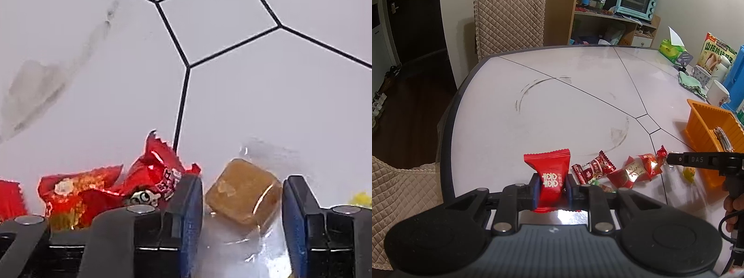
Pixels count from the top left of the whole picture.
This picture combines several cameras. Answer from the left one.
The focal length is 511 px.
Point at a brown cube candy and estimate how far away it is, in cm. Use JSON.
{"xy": [242, 198], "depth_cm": 16.2}
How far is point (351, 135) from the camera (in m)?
0.192
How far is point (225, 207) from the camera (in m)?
0.162
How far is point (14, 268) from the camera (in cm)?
7.0
